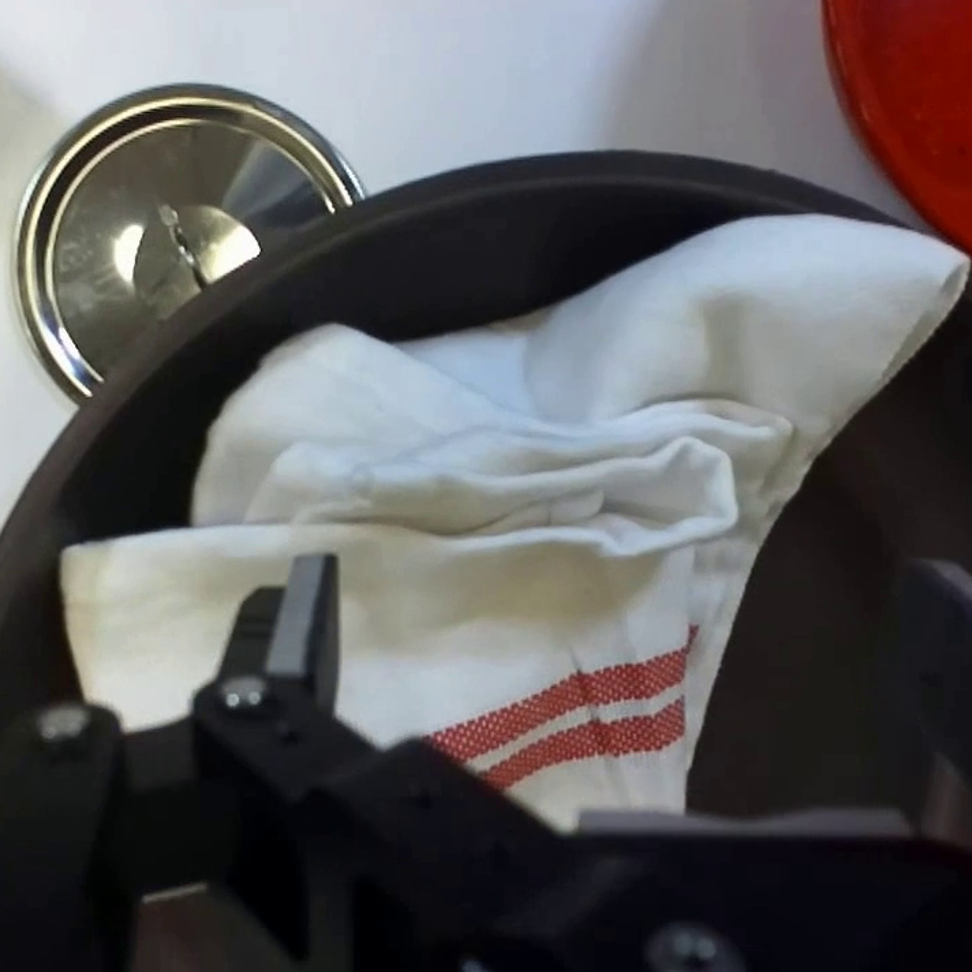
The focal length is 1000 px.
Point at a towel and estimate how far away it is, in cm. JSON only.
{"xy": [537, 468], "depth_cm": 22.5}
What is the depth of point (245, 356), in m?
0.248
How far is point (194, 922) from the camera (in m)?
0.271
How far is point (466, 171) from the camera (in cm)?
22.8
